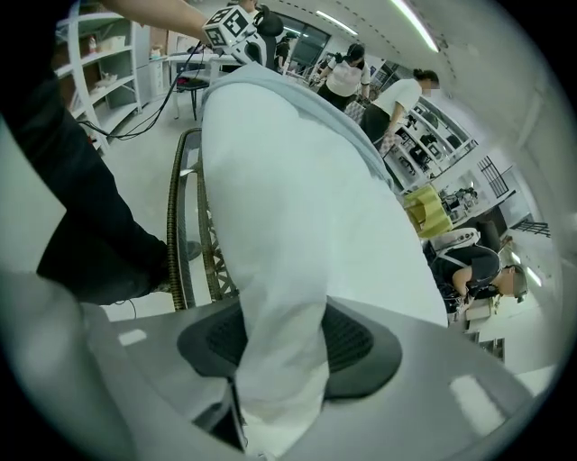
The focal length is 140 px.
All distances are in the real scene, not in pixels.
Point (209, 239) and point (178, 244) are 5 cm apart.
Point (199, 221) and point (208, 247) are 5 cm apart.
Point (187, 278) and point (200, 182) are 18 cm apart.
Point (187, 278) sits 18 cm from the camera.
